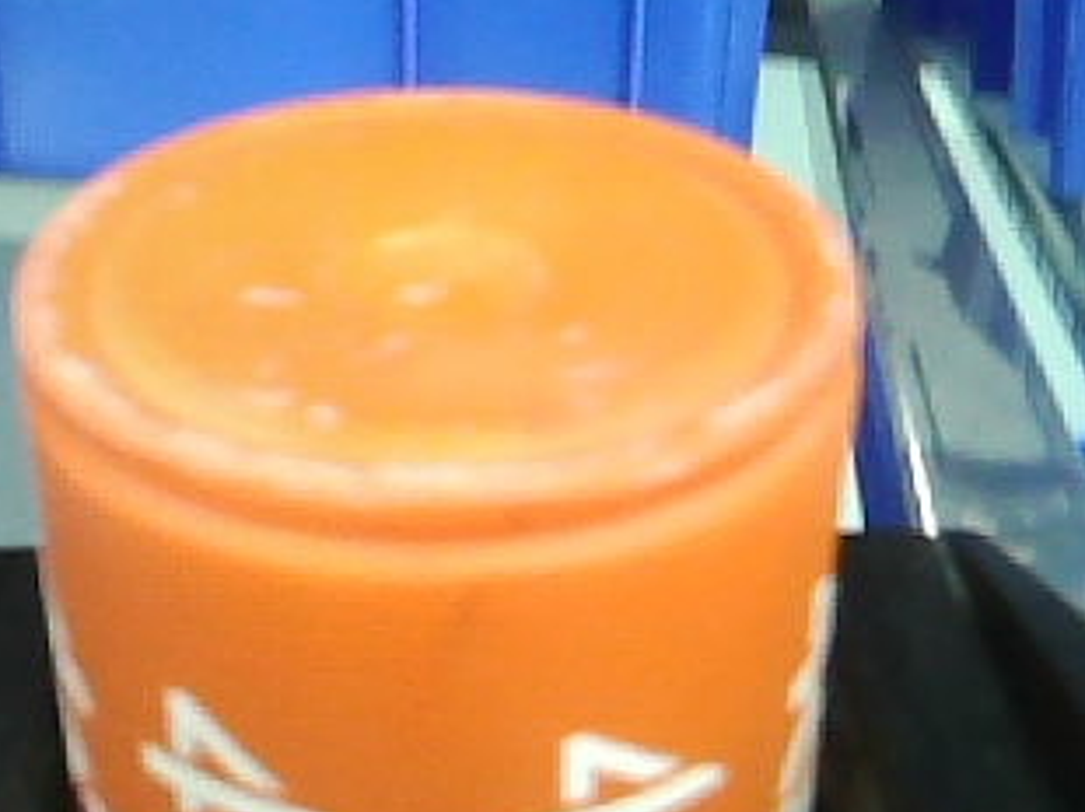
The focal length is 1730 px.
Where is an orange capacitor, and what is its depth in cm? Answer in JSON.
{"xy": [439, 554], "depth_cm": 7.3}
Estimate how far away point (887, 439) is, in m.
0.378
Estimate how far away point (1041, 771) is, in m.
0.086
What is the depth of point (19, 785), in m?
0.085
